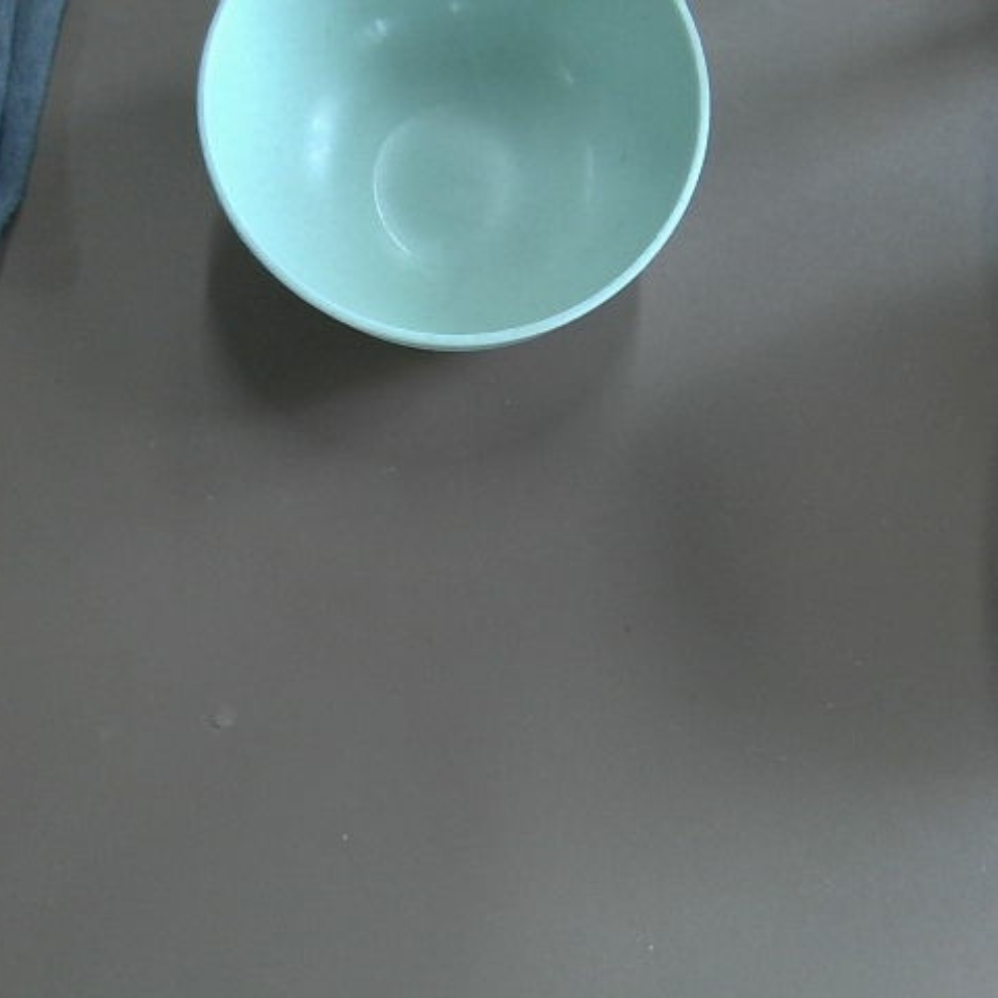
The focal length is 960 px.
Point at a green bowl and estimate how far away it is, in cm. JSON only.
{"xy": [454, 171], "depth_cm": 30.1}
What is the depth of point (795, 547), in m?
0.299
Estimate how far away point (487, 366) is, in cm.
30.2
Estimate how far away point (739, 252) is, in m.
0.309
